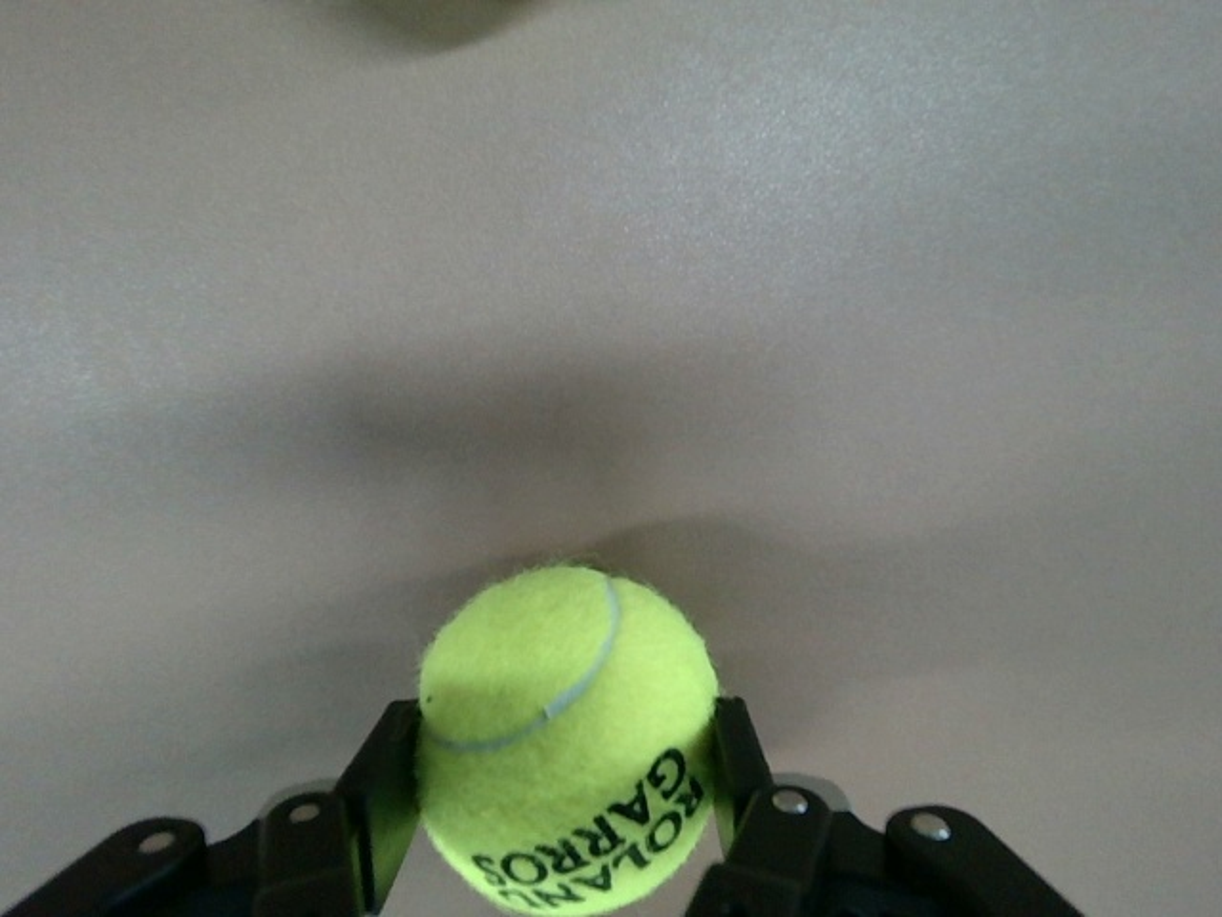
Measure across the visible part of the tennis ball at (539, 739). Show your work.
Real size: about 5.3 cm
Opposite edges: (422, 735), (710, 747)
Size in the image = sqrt((710 - 422)^2 + (747 - 735)^2) = 288 px
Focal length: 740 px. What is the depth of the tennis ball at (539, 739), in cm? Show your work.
Depth = focal length * real size / size in the image = 740 * 5.3 / 288 = 13.6 cm
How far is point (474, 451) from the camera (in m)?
0.172
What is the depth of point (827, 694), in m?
0.183
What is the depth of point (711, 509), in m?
0.174
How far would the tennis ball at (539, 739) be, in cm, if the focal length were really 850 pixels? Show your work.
Depth = focal length * real size / size in the image = 850 * 5.3 / 288 = 15.6 cm
